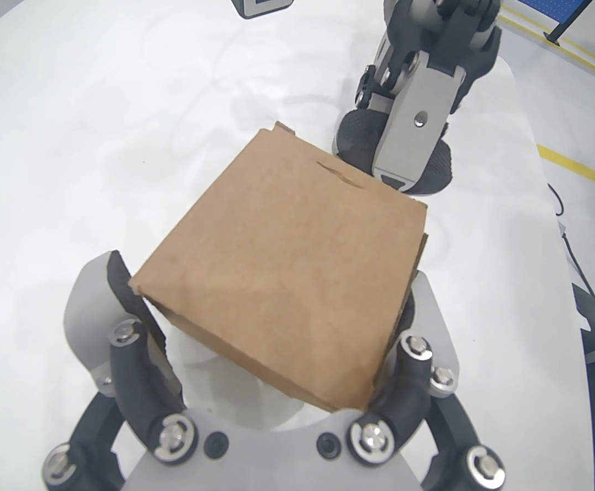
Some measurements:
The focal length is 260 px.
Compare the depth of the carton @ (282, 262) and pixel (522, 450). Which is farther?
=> pixel (522, 450)
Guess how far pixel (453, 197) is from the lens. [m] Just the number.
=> 0.251
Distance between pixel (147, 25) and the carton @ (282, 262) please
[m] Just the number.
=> 0.303
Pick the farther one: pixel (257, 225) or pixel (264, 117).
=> pixel (264, 117)
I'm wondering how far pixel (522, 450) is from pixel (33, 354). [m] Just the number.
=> 0.302
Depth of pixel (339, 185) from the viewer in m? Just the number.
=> 0.114
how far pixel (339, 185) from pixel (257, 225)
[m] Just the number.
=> 0.041
